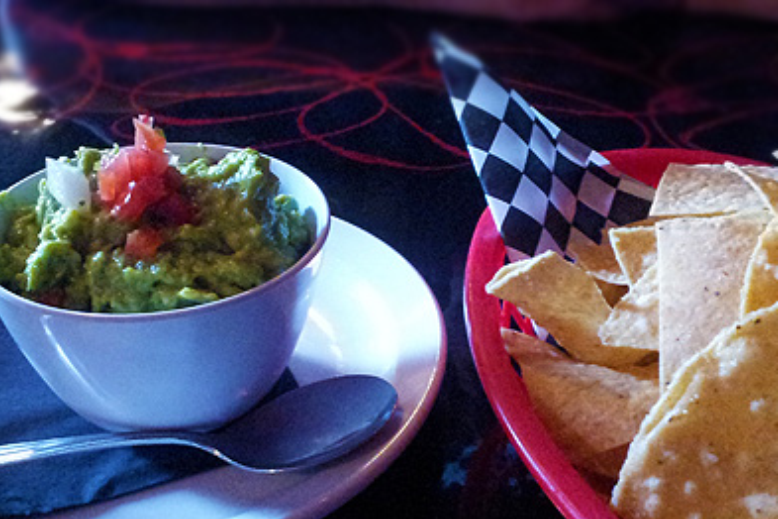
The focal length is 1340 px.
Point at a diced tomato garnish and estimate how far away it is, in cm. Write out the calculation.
Location: (143, 181)
Opposite edges: (133, 121), (167, 224)
Size in the image = √((167 - 133)² + (224 - 121)²) = 108 px
Real size ≈ 3.2 cm
Depth = focal length · real size / size in the image = 1340 · 3.2 / 108 = 39.7 cm
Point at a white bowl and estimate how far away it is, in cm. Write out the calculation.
Location: (165, 343)
Opposite edges: (18, 347), (303, 315)
Size in the image = √((303 - 18)² + (347 - 315)²) = 287 px
Real size ≈ 8.3 cm
Depth = focal length · real size / size in the image = 1340 · 8.3 / 287 = 38.8 cm
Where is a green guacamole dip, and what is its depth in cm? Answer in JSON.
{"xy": [181, 260], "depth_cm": 39.1}
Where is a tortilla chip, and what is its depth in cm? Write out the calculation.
Location: (701, 280)
Opposite edges: (662, 385), (725, 214)
Size in the image = √((725 - 662)² + (385 - 214)²) = 182 px
Real size ≈ 5.6 cm
Depth = focal length · real size / size in the image = 1340 · 5.6 / 182 = 41.2 cm
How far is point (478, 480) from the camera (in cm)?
39.6
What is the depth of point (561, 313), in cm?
41.9
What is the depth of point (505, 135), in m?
0.465
